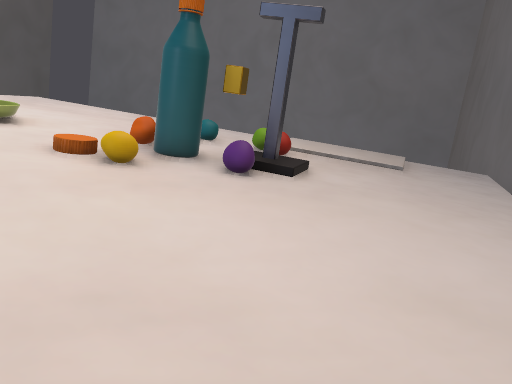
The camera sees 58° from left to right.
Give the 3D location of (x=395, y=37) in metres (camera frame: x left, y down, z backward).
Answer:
(-1.304, -1.444, -4.293)

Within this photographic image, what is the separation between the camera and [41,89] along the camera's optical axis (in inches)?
182.52

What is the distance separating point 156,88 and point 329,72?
195.2 cm

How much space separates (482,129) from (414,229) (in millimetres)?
2083

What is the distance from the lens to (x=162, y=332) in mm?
197

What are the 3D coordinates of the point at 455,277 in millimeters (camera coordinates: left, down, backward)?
(-139, 60, -321)

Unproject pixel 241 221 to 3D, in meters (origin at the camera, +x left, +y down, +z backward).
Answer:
(0.012, 0.024, -0.381)

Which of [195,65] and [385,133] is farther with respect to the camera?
[385,133]

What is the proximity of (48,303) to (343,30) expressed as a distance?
4.62 m

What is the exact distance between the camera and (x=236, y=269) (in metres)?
0.28

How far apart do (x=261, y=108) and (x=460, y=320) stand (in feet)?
15.29

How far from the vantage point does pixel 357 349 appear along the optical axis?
8.13 inches

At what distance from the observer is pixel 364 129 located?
4.51 m

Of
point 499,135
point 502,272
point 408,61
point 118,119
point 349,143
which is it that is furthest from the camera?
point 349,143

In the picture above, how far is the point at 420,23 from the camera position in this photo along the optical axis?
4.21 meters

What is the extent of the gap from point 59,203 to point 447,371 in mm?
293

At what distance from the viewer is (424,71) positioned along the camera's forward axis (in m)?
4.26

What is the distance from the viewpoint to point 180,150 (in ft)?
2.12

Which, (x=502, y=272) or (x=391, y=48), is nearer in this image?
(x=502, y=272)

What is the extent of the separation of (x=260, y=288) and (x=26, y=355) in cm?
12.3

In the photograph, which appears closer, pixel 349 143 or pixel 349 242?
pixel 349 242

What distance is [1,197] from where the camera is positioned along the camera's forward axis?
1.153 feet

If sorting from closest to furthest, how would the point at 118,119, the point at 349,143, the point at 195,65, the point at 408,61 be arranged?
the point at 195,65, the point at 118,119, the point at 408,61, the point at 349,143
